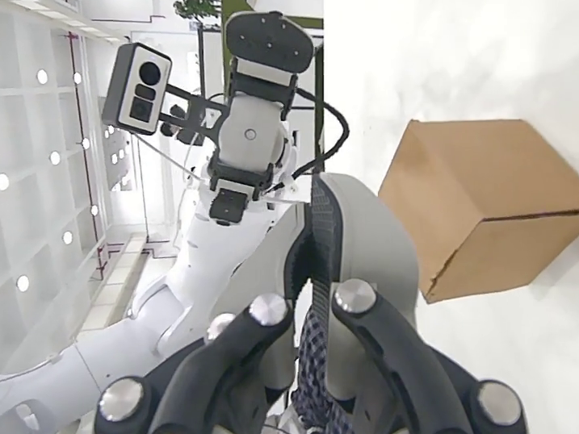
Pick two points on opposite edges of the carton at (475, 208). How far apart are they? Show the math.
Physical size ≈ 12.3 cm
Edge pixels: (403, 133), (538, 274)
Apparent size = √((538 − 403)² + (274 − 133)²) = 195 px
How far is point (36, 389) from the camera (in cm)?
42.8
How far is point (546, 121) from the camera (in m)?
0.234
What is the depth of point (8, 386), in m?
0.416
